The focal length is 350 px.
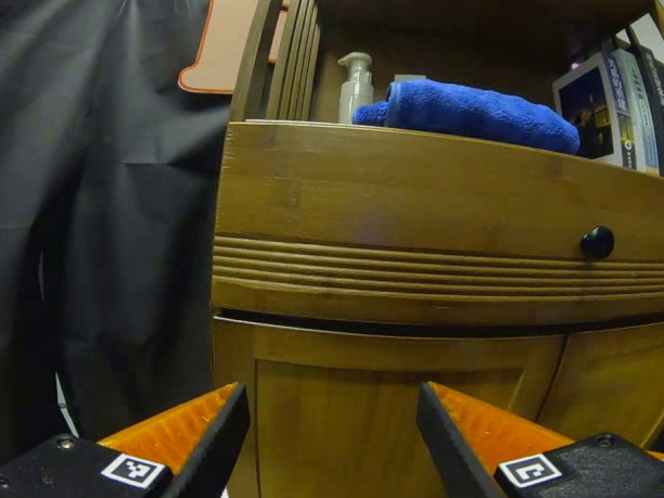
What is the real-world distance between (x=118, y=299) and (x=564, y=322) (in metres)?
0.637

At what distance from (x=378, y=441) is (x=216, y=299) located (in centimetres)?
18.4

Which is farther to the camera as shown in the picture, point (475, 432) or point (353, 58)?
point (353, 58)

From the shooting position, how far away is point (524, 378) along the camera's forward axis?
0.235m

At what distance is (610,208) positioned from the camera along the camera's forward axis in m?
0.211

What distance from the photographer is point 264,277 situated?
225mm

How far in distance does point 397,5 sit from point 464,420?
2.283ft

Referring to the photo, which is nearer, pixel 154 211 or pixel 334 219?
pixel 334 219

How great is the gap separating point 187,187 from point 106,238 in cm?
18.0

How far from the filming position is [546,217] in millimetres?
215

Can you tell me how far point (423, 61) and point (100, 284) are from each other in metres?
0.773

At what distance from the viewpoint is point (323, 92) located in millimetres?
610

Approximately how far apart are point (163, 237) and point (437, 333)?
50.2 cm

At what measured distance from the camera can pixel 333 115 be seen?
2.002 ft

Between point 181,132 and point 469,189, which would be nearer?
point 469,189

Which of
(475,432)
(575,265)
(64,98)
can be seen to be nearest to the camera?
(475,432)

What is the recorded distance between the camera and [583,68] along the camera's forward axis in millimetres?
390

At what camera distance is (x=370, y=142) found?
8.64 inches

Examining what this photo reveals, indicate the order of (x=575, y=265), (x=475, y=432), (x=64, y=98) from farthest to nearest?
(x=64, y=98), (x=575, y=265), (x=475, y=432)

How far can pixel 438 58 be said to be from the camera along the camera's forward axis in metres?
0.572

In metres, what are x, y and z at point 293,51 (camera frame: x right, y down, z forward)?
(-0.054, -0.304, 0.400)

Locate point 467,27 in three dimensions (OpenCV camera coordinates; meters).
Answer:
(0.267, -0.489, 0.513)

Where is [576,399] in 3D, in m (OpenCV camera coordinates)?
(0.226, 0.166, 0.237)
